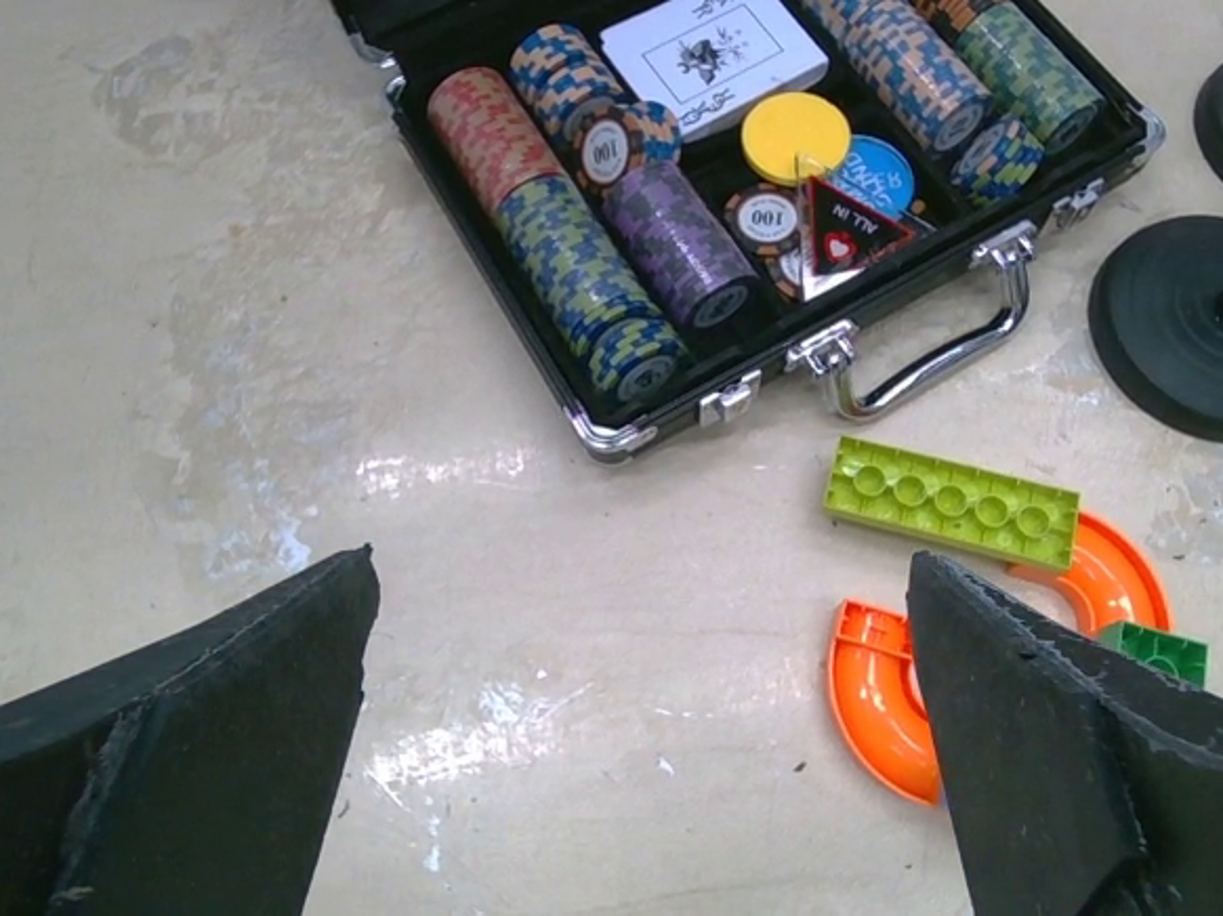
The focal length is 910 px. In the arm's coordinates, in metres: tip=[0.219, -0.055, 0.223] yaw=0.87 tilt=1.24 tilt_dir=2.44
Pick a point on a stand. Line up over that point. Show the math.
Stand: pixel (1217, 328)
Where the gripper would land: (663, 702)
Offset right in the image: about 0.241 m
Offset up in the image: about 0.155 m
Image right, in the arm's axes = (cos(yaw), sin(yaw)) = (cos(0.87), sin(0.87)) = (0.645, 0.764)
Image up, in the arm's axes = (-sin(yaw), cos(yaw)) = (-0.764, 0.645)
Move = offset right * image right + offset up * image up = 0.241 * (0.645, 0.764) + 0.155 * (-0.764, 0.645) = (0.037, 0.284) m
Goal = tip + move = (0.219, -0.055) + (0.037, 0.284) = (0.256, 0.229) m
Length of the move = sqrt(0.037^2 + 0.284^2) = 0.286 m
Already lined up (within 0.02 m)? 0.286 >= 0.02, so no
